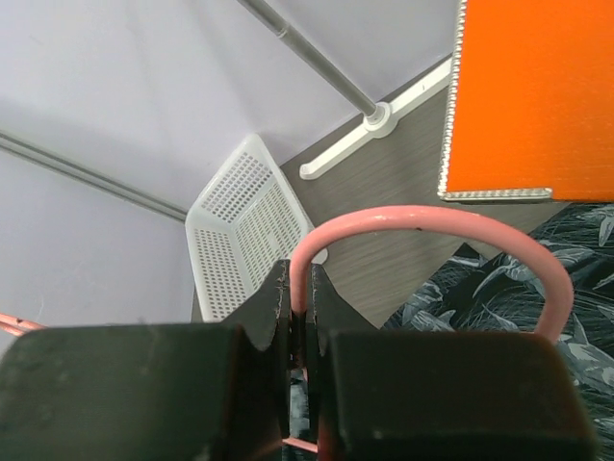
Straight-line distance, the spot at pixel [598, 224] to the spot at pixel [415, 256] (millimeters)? ~214 mm
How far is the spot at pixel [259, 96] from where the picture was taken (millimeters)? Estimated at 694 mm.
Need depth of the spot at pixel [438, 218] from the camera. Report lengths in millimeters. It's about 87 mm away.
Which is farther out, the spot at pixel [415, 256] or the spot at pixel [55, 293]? It would be the spot at pixel [55, 293].
